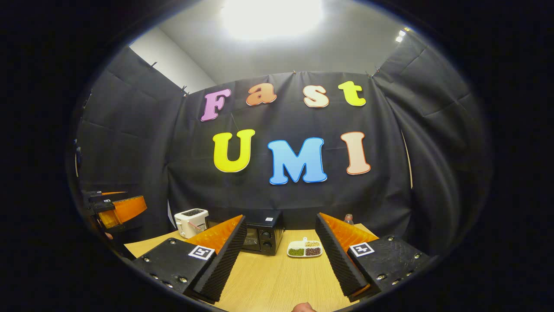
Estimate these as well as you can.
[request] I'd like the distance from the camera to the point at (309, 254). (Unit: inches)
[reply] Roughly 17.8 inches.
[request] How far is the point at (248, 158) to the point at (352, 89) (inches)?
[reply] Around 42.4 inches.
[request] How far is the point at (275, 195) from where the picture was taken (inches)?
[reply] The point at (275, 195) sits about 33.0 inches away.
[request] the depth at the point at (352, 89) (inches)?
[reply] Approximately 36.2 inches.
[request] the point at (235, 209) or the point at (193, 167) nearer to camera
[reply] the point at (235, 209)
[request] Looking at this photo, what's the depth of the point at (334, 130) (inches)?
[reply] That's 34.0 inches.
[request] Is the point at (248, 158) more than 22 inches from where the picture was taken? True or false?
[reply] True
